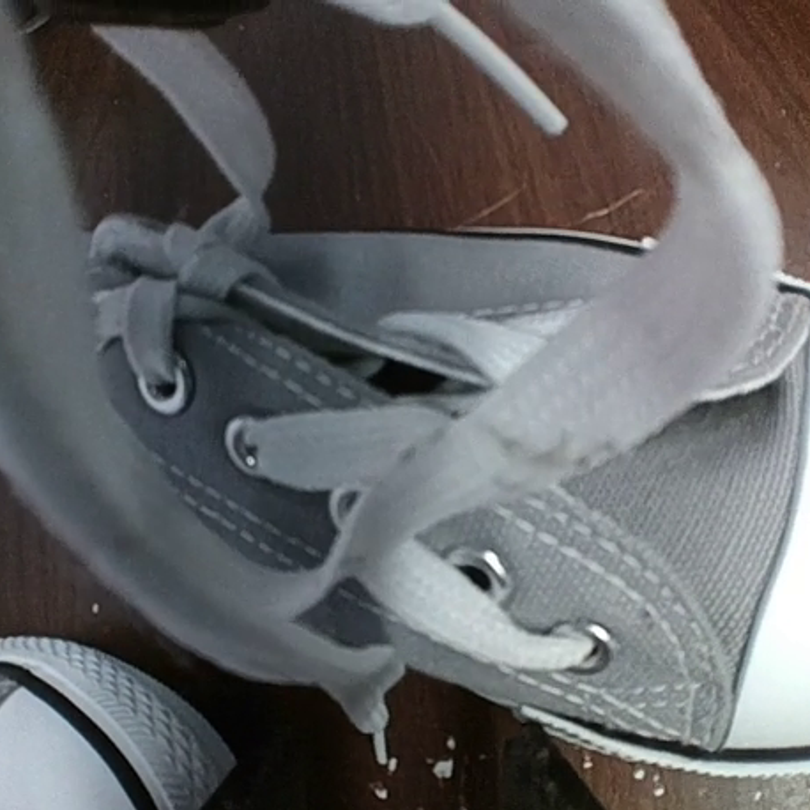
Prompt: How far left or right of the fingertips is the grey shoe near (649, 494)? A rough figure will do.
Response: right: 1 in

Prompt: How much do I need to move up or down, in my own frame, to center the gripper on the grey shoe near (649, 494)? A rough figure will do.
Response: up: 2 in

